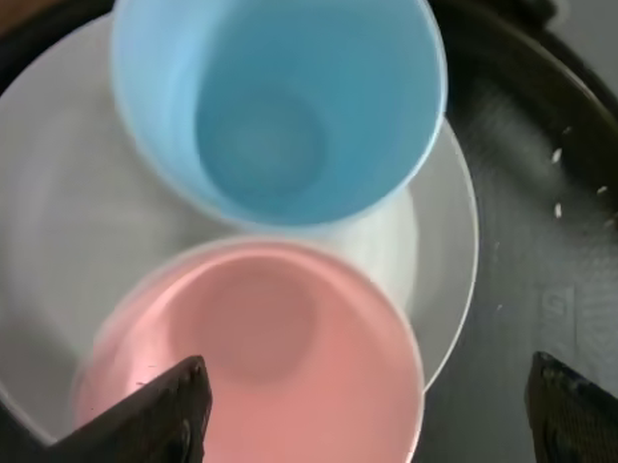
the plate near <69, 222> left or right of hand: Left
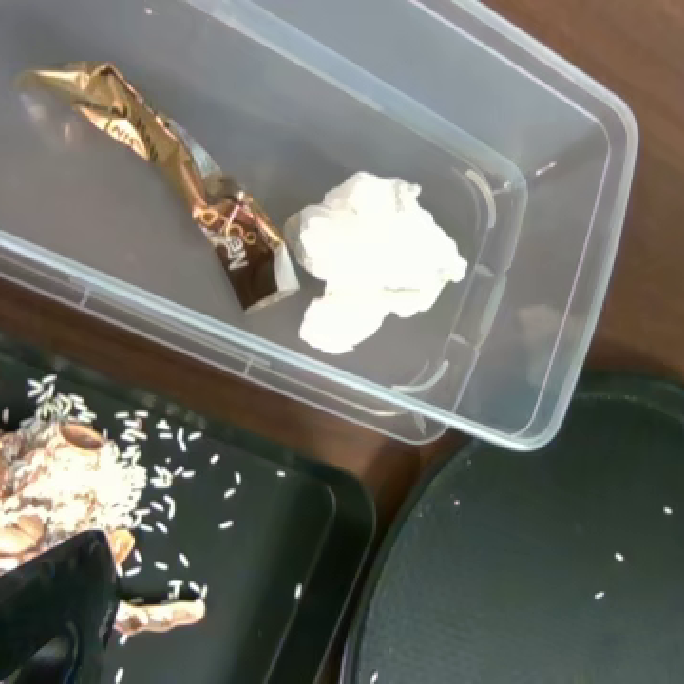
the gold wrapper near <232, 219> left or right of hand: Left
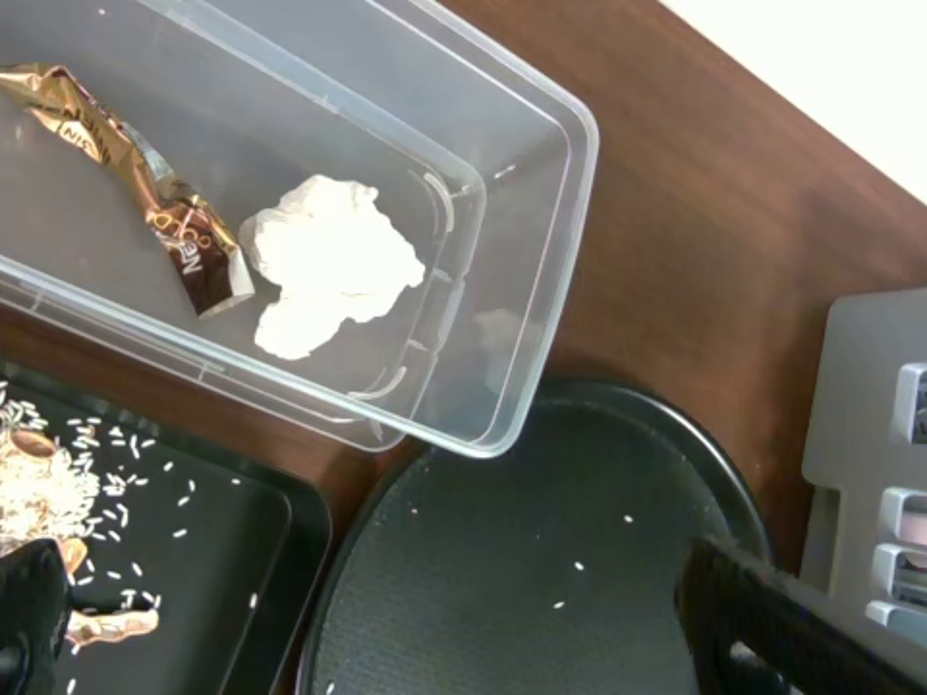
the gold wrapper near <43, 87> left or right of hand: Left
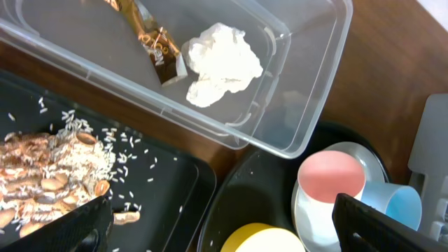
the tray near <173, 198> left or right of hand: Left
